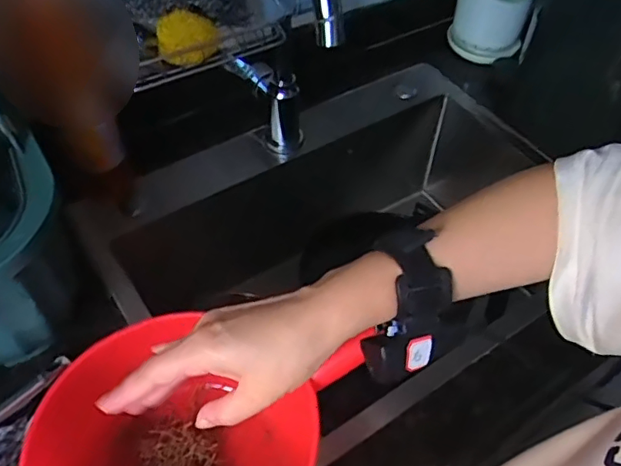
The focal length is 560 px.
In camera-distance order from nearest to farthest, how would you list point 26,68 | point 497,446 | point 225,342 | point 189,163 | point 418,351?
point 225,342, point 418,351, point 497,446, point 26,68, point 189,163

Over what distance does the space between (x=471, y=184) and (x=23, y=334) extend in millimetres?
681

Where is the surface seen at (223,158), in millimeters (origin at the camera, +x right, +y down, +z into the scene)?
(-117, -100, 771)

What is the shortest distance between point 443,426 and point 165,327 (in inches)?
10.96

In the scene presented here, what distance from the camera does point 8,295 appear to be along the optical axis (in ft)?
1.509

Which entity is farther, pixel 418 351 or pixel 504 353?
pixel 504 353

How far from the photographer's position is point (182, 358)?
0.327 meters

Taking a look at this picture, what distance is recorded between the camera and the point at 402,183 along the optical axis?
94.2 centimetres

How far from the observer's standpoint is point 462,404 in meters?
0.540

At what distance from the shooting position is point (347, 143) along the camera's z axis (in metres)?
0.828

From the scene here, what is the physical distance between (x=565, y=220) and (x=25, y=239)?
38.4 centimetres

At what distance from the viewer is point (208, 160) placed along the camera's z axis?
767 millimetres

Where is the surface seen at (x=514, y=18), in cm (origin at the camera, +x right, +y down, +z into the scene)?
(31.1, -32.5, 85.1)

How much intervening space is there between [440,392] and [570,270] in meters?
0.237

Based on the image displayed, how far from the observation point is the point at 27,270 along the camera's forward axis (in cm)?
46.2

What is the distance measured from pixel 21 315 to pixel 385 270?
0.326 metres

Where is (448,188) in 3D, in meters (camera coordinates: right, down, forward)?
(0.238, -0.076, 0.957)

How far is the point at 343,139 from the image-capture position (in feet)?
2.649

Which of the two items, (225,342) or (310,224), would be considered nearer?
(225,342)

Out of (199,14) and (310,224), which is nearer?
(199,14)

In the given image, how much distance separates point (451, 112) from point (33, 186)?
23.79 inches

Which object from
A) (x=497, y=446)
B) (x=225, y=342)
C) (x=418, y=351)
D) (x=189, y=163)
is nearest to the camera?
(x=225, y=342)

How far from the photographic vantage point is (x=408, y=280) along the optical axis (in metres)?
0.334
